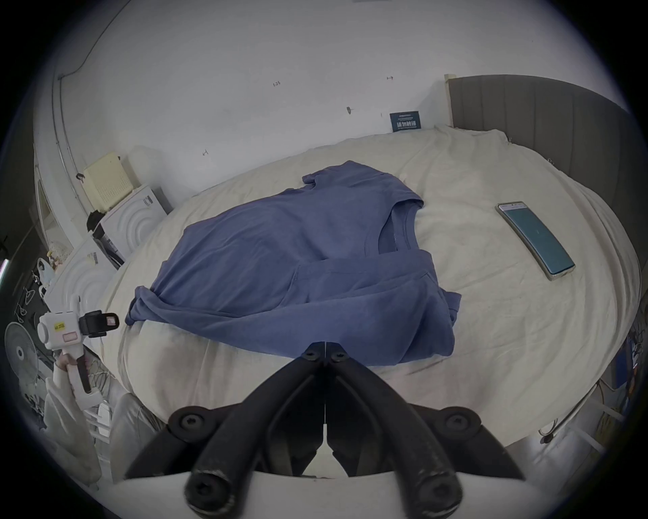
In camera coordinates, the spot at [291, 202] has a depth of 407 mm.
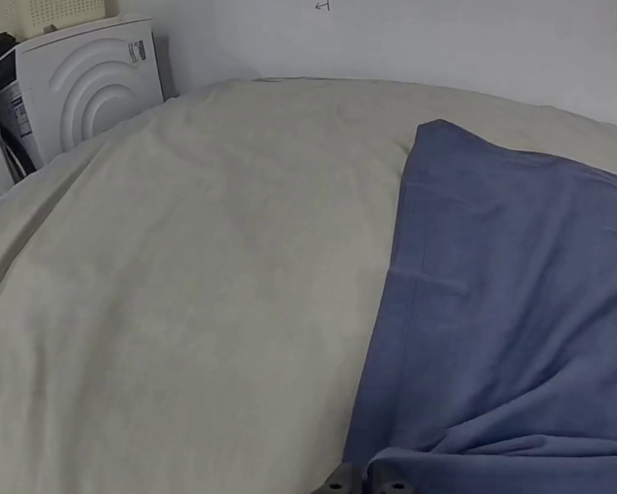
In camera coordinates, the spot at [275, 37] has a depth of 1065 mm.
